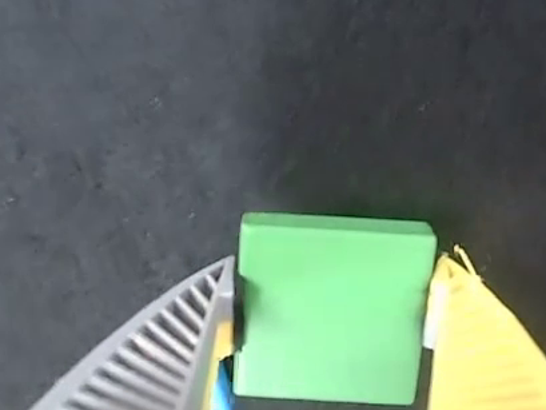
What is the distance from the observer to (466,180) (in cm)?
13.2

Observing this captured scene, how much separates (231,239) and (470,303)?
0.05 meters

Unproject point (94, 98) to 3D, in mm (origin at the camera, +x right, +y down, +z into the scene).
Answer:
(-38, -23, 129)

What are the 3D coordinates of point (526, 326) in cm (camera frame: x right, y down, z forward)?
(6.1, 2.9, 14.6)

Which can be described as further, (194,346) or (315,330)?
(315,330)

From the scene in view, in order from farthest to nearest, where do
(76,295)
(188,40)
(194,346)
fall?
(76,295), (188,40), (194,346)

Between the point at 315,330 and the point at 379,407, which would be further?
the point at 379,407

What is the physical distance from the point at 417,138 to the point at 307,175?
0.082ft

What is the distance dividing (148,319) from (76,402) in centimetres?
2.0

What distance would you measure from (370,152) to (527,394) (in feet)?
0.19

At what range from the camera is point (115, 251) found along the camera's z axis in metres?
0.14

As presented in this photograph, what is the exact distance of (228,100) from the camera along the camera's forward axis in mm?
127

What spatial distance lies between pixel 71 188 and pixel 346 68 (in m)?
0.07

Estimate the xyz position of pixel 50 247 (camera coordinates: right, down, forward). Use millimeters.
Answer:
(-51, 10, 142)

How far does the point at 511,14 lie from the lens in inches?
4.66

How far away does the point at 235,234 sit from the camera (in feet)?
0.46

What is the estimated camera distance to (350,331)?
127mm

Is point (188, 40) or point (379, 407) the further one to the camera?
point (379, 407)

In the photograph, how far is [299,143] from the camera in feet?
0.43

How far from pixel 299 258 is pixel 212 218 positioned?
26 millimetres

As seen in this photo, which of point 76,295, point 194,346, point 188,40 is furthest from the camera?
point 76,295

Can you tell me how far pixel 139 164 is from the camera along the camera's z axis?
0.439ft

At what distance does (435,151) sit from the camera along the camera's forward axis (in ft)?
0.42
